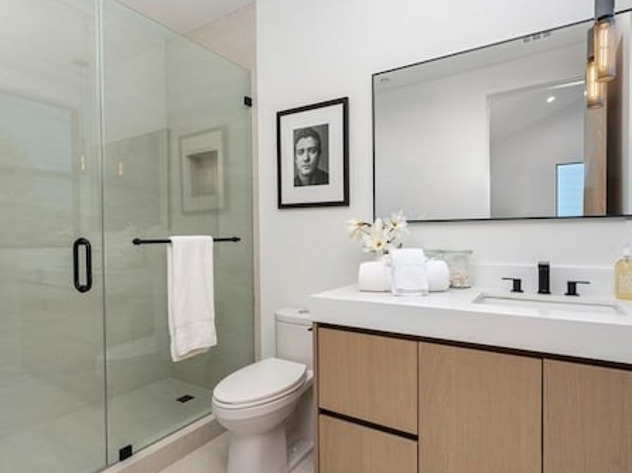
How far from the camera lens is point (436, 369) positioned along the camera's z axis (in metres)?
1.11

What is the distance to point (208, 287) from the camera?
1.96 m

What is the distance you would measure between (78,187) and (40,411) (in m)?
0.97

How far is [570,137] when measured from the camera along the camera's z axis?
132 cm

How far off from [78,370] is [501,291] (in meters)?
1.91

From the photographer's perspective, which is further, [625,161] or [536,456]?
[625,161]

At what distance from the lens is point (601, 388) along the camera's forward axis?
866 mm

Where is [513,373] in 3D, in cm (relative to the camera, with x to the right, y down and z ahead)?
(57, 39, 98)

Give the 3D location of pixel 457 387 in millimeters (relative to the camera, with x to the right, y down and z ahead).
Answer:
(442, 467, 1074)

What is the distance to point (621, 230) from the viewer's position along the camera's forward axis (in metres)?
1.24

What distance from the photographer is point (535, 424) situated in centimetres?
95

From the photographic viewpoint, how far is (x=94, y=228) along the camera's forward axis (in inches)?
69.1

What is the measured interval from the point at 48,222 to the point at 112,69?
0.80m

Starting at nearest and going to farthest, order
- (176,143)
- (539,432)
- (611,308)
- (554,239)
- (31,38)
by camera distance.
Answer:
(539,432)
(611,308)
(554,239)
(31,38)
(176,143)

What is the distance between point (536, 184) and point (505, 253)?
308 millimetres

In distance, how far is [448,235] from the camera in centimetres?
160

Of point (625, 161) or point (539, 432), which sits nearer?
point (539, 432)

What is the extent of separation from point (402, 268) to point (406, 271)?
19 mm

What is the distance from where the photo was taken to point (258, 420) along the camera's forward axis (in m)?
1.51

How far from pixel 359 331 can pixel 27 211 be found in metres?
1.42

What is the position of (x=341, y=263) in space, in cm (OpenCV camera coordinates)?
(15, 14, 192)

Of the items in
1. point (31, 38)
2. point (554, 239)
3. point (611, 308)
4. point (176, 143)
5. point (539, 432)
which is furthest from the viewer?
point (176, 143)

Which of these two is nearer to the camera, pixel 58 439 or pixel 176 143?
pixel 58 439
